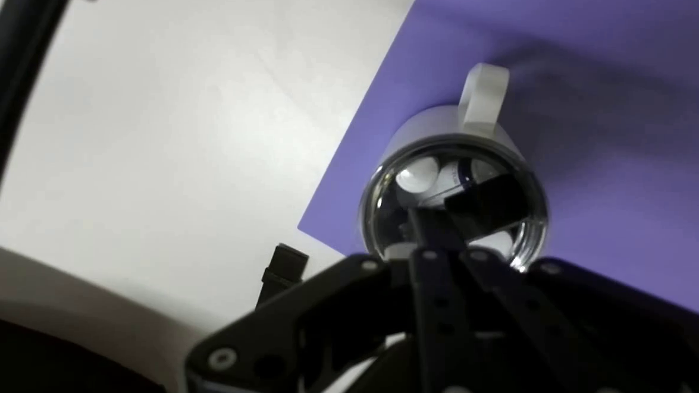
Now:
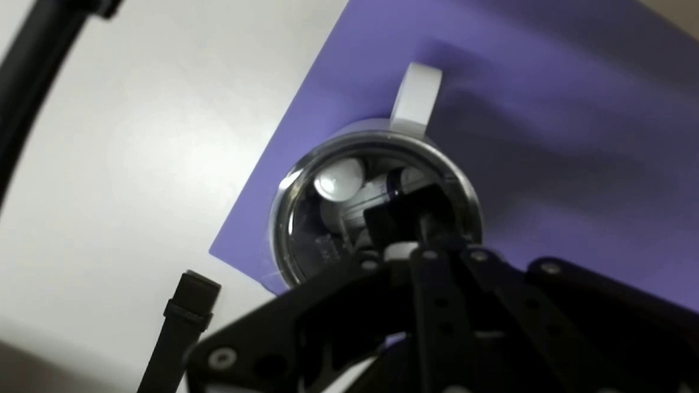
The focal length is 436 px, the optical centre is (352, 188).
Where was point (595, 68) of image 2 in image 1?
[673, 44]
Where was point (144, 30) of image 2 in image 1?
[233, 33]
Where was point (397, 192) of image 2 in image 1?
[470, 183]
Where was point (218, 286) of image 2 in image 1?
[306, 256]
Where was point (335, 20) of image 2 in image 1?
[406, 13]
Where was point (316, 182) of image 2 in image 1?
[398, 178]
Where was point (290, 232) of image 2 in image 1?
[377, 221]
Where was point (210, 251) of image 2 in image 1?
[299, 227]
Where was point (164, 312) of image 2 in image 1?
[262, 278]
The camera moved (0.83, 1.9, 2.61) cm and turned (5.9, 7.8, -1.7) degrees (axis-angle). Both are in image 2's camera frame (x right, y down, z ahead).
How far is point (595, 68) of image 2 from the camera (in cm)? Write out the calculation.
Same point in image 1: (673, 44)
Lens distortion: small
Without the rotation = (673, 44) rotated by (-5.9, -7.8, 1.7) degrees = (586, 110)
Shift in y = 110 - 68 = 42 px
Pixels from centre = 110 - 188 = -78 px
Depth = (focal length * move down - pixels from centre * move ahead) / shift = (436 * 1.9 - (-78) * 2.61) / 42 = (828.4 - (-203.58)) / 42 = 1031.98 / 42 = 24.6 cm
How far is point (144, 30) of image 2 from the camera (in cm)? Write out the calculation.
Same point in image 1: (233, 33)
Lens distortion: small
Without the rotation = (233, 33) rotated by (-5.9, -7.8, 1.7) degrees = (175, 72)
Shift in y = 72 - 30 = 42 px
Pixels from centre = 72 - 188 = -116 px
Depth = (focal length * move down - pixels from centre * move ahead) / shift = (436 * 1.9 - (-116) * 2.61) / 42 = (828.4 - (-302.76)) / 42 = 1131.16 / 42 = 26.9 cm
